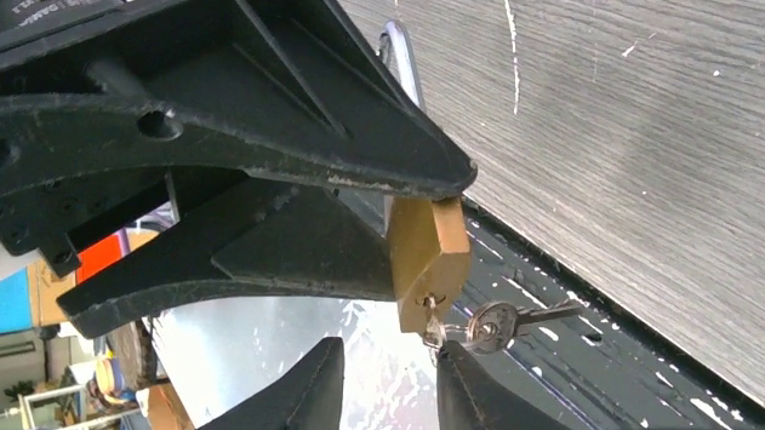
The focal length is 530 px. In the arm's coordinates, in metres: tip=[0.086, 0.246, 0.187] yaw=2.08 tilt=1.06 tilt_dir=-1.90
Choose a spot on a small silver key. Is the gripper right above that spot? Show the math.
Small silver key: pixel (501, 321)
Where the gripper would land: (662, 281)
Error right in the picture ~ 0.016 m (measured parallel to the ground, though from here the point appears left of the landing spot)
Error up in the picture ~ 0.006 m (measured parallel to the ground, though from here the point appears below the landing spot)
Picture right, in the arm's axes = (cos(yaw), sin(yaw)) = (cos(2.08), sin(2.08)) = (-0.487, 0.873)
Picture up, in the arm's axes = (-sin(yaw), cos(yaw)) = (-0.873, -0.487)
Move = error right * picture right + error up * picture up = 0.016 * (-0.487, 0.873) + 0.006 * (-0.873, -0.487) = (-0.013, 0.011) m
New position = tip + move = (0.086, 0.246) + (-0.013, 0.011) = (0.073, 0.257) m
Length of the move = sqrt((-0.013)**2 + 0.011**2) = 0.017 m
Lined up (within 0.02 m)? 0.017 < 0.02, so yes
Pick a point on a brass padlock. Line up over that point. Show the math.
Brass padlock: pixel (427, 235)
Where the gripper would land: (662, 281)
Error right in the picture ~ 0.005 m (measured parallel to the ground, though from here the point appears left of the landing spot)
Error up in the picture ~ 0.032 m
Picture right, in the arm's axes = (cos(yaw), sin(yaw)) = (cos(2.08), sin(2.08)) = (-0.487, 0.873)
Picture up, in the arm's axes = (-sin(yaw), cos(yaw)) = (-0.873, -0.487)
Move = error right * picture right + error up * picture up = 0.005 * (-0.487, 0.873) + 0.032 * (-0.873, -0.487) = (-0.030, -0.011) m
New position = tip + move = (0.086, 0.246) + (-0.030, -0.011) = (0.056, 0.235) m
Length of the move = sqrt((-0.030)**2 + (-0.011)**2) = 0.032 m
Lined up to begin with (within 0.02 m)? 0.032 >= 0.02, so no
